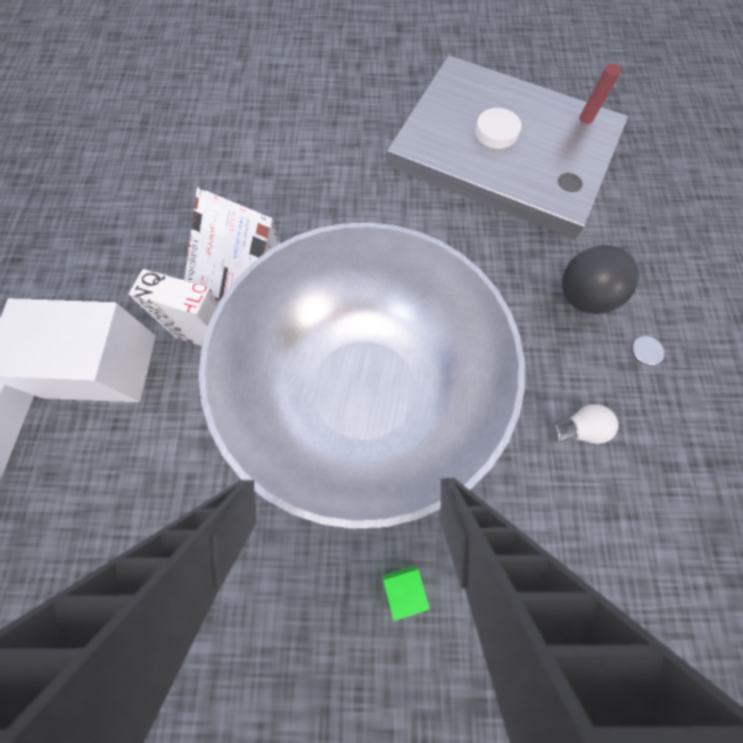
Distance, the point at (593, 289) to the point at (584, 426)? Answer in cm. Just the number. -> 8.2
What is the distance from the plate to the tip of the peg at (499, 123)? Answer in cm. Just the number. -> 0.7
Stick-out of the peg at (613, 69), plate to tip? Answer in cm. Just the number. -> 3.7
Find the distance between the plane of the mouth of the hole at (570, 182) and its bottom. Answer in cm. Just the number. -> 1.3
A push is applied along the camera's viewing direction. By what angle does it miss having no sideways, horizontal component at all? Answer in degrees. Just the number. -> 19
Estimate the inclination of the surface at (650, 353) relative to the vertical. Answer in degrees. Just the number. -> 90
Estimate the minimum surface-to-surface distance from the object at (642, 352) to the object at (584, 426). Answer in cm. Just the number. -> 5.0
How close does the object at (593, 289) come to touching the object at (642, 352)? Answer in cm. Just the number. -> 2.6
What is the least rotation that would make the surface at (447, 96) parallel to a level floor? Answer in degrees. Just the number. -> 0
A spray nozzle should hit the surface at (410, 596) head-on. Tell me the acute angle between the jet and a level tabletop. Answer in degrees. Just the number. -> 90
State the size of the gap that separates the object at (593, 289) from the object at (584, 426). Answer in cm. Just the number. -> 5.9
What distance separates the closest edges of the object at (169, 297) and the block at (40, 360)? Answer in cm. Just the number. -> 1.4
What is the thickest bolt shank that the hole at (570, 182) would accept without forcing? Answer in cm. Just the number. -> 1.8
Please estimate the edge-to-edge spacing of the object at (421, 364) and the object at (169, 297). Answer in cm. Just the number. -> 1.0
